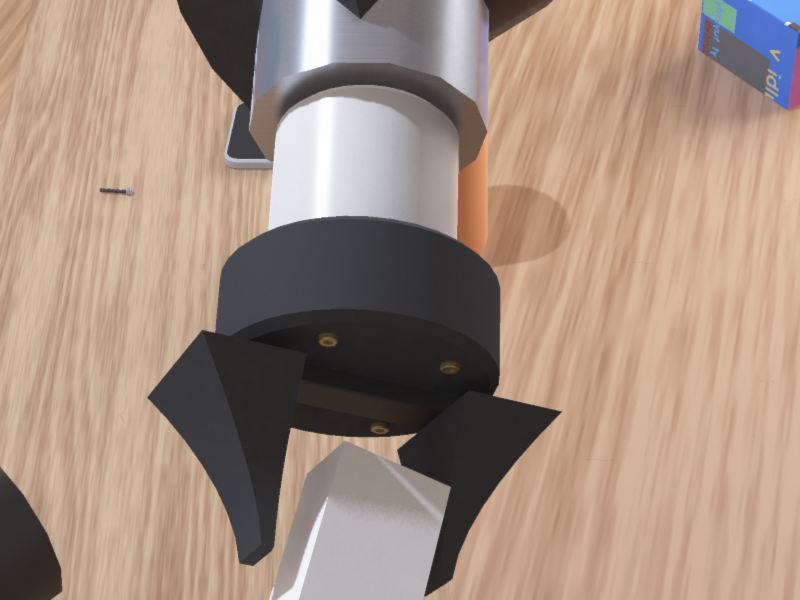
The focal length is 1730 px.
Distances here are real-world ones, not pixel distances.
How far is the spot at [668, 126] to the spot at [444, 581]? 799 millimeters
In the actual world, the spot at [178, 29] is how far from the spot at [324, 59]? 860 millimeters
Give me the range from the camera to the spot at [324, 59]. 469 millimeters
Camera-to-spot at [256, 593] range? 899 millimeters
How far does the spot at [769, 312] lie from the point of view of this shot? 1049 millimeters
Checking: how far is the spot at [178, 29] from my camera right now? 1306 millimeters
